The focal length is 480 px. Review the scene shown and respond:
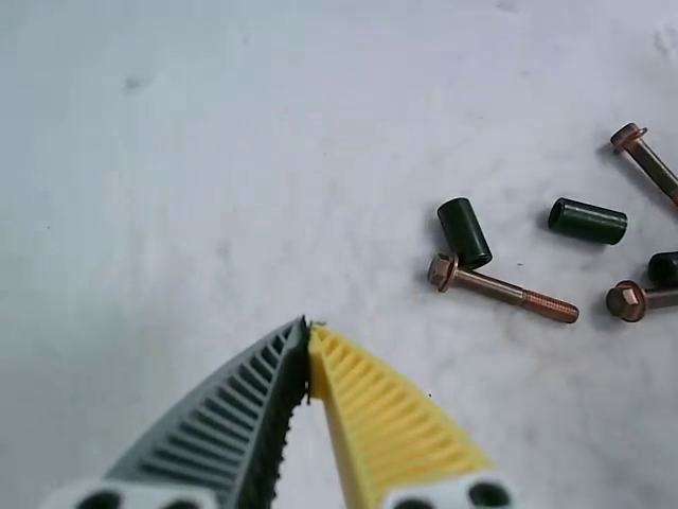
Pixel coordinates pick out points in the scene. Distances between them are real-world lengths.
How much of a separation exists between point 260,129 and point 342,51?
3.17 inches

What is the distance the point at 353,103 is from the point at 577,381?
190 millimetres

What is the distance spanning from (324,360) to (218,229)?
143 millimetres

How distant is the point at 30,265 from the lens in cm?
22.5

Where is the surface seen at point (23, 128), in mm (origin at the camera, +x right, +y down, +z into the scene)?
(-172, -68, 260)

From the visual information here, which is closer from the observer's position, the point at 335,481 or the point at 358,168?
the point at 335,481

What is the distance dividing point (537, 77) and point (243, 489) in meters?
0.30

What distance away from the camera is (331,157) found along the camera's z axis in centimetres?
26.5

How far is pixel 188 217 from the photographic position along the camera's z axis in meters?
0.24

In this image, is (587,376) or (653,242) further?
(653,242)

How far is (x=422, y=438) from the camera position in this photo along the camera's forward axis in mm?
91

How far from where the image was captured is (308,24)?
311 mm

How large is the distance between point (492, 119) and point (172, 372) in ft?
0.73

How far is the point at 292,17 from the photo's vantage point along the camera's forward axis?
0.31 meters

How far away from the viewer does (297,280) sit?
0.23 meters

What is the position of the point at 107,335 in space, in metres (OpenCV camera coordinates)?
(-0.104, 0.036, 0.214)

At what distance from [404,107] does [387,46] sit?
0.05 meters

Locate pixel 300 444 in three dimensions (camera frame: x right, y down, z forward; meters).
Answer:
(-0.017, 0.079, 0.199)

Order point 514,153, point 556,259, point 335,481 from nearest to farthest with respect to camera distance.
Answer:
1. point 335,481
2. point 556,259
3. point 514,153

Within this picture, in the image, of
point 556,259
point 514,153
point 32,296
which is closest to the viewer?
point 32,296

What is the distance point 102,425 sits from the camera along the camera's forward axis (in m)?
0.20

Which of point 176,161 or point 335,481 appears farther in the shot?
point 176,161

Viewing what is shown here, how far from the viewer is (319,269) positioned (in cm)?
23.5
